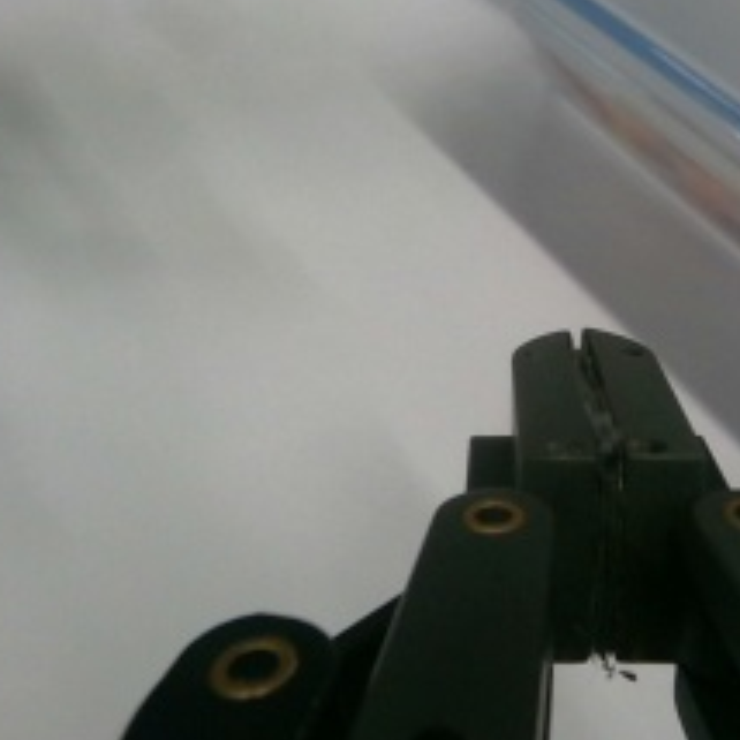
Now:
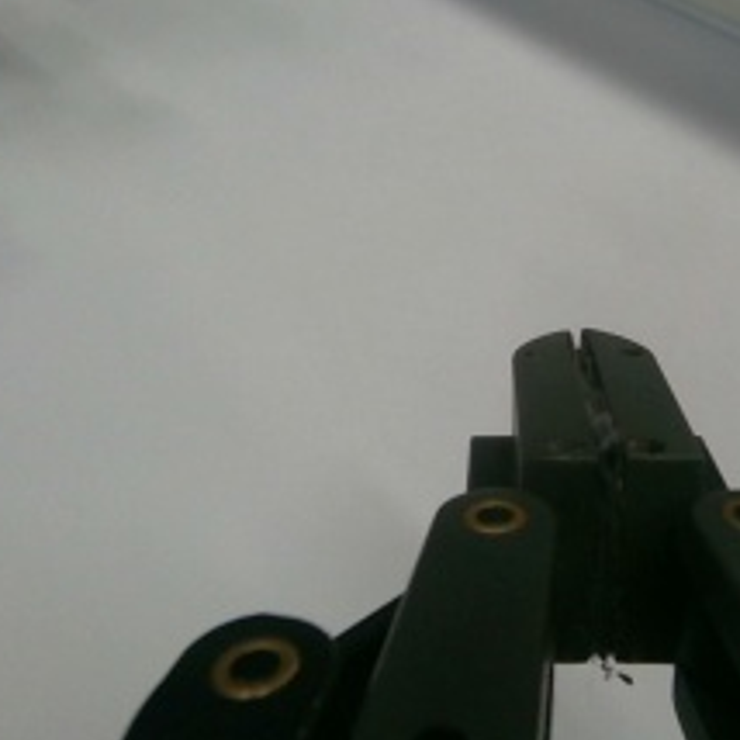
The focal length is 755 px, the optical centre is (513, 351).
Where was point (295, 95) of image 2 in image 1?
[429, 239]
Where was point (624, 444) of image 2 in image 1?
on the gripper
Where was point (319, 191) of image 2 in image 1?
[454, 405]
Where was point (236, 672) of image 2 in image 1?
on the gripper
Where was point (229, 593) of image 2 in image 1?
out of view
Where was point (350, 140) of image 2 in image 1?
[500, 326]
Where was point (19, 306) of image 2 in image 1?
[39, 518]
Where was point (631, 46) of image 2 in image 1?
out of view
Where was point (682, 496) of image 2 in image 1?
on the gripper
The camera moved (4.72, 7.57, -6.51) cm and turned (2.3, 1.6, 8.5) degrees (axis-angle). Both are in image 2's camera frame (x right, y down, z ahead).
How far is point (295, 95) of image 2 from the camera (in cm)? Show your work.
In image 1: (429, 239)
Lens distortion: small
Corrected for the turn = (429, 239) rotated by (-2.3, -1.6, -8.5) degrees = (395, 284)
Shift in y = 284 - 95 = 189 px
Pixels from centre = 284 - 351 = -67 px
Depth = (focal length * move down - pixels from centre * move ahead) / shift = (755 * 7.57 - (-67) * (-6.51)) / 189 = (5715.35 - 436.17) / 189 = 5279.18 / 189 = 27.9 cm
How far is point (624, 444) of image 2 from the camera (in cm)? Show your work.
In image 1: it moves with the camera, so can't triangulate
Estimated depth: about 7.9 cm
